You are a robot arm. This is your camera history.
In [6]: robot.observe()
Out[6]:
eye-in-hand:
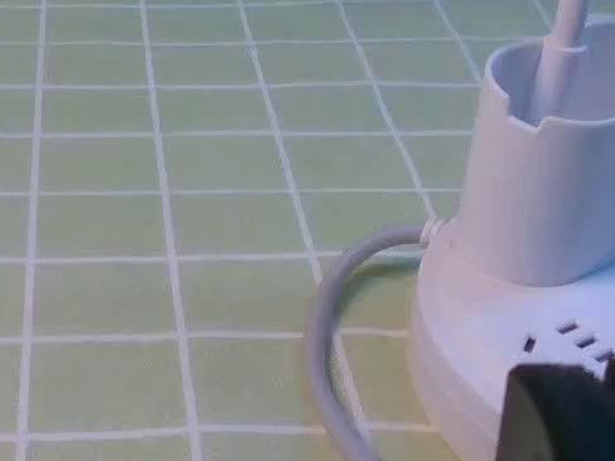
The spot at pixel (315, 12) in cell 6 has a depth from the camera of 54.4 centimetres.
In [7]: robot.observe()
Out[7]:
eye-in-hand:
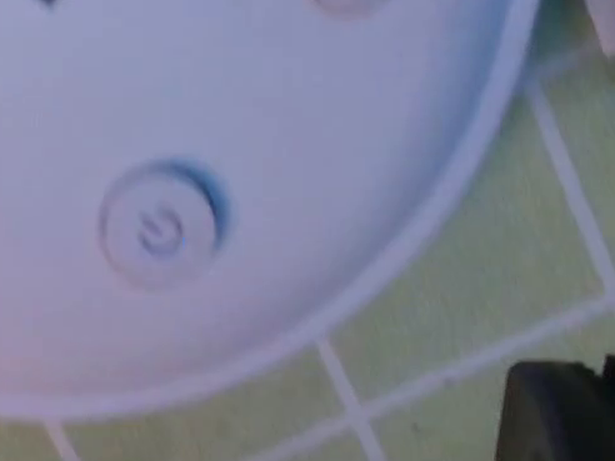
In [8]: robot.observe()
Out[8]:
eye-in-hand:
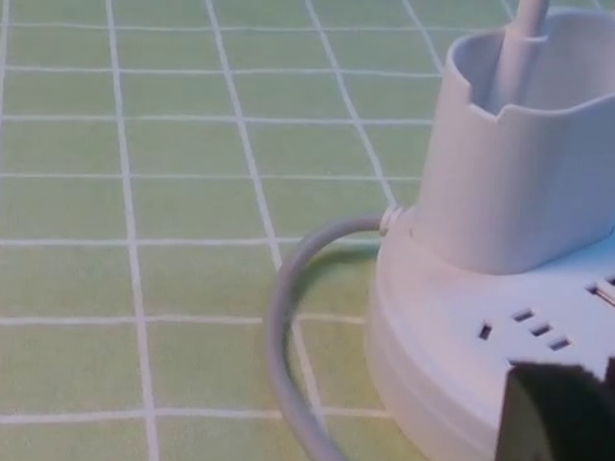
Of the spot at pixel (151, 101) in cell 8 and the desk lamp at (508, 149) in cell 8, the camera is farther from the spot at pixel (151, 101) in cell 8.
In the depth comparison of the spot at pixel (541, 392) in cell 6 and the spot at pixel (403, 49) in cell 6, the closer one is the spot at pixel (541, 392) in cell 6.
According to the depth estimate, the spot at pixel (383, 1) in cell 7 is 14.8 centimetres from the camera.
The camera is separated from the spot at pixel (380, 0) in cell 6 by 56.2 centimetres.
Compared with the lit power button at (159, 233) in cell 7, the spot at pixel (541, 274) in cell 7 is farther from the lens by 3.7 centimetres.
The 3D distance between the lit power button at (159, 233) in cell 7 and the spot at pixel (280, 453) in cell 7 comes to 5.4 centimetres.
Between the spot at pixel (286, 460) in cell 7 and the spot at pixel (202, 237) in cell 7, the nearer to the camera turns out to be the spot at pixel (202, 237) in cell 7.
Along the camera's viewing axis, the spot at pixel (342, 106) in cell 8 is 47.2 centimetres out.
